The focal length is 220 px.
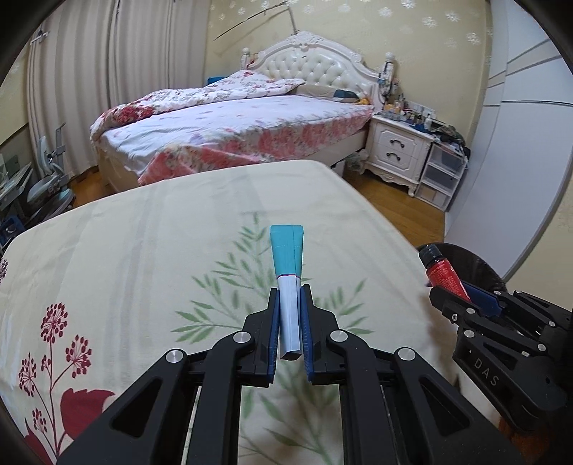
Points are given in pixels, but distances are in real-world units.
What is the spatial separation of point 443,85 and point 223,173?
83.83 inches

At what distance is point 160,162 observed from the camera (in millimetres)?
413

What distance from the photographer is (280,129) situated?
75.7 centimetres

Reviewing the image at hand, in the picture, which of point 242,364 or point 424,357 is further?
point 424,357

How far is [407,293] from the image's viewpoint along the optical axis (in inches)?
7.53

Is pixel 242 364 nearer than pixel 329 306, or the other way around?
pixel 242 364

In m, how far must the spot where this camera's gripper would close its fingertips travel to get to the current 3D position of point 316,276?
0.078

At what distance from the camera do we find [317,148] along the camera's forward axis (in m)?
1.044

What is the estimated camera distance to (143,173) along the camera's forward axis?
40.1 centimetres

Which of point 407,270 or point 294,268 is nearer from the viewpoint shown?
point 294,268

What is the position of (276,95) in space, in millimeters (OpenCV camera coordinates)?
(-113, -1226, 1562)

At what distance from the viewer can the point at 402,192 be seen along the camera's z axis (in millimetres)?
1667

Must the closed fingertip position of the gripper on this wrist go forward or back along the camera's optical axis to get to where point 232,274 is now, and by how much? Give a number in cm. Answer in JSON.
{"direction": "forward", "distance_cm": 6.9}

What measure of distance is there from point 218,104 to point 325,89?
1025 millimetres

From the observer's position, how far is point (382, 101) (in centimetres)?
157.7

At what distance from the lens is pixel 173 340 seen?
14.4cm

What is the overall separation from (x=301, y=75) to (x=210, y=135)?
6.406 ft

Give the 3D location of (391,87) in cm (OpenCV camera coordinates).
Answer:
(92.1, -138.6, 147.9)

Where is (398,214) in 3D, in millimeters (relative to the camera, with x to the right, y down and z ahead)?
(769, -185, 1421)

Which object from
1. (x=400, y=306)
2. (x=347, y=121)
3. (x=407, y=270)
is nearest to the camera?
(x=400, y=306)

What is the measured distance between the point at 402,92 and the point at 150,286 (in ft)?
7.399

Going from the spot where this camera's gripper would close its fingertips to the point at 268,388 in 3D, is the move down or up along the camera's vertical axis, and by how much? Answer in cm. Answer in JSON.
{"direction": "down", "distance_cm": 6.8}

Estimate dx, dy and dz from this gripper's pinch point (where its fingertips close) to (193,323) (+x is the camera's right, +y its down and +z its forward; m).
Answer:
(-0.078, 0.033, 0.027)

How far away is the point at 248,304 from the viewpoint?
0.178m

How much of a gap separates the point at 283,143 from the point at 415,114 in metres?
1.476

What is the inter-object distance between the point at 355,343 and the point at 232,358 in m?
0.043

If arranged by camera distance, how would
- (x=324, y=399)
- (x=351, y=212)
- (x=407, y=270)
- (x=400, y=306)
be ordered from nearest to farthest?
(x=324, y=399) → (x=400, y=306) → (x=407, y=270) → (x=351, y=212)
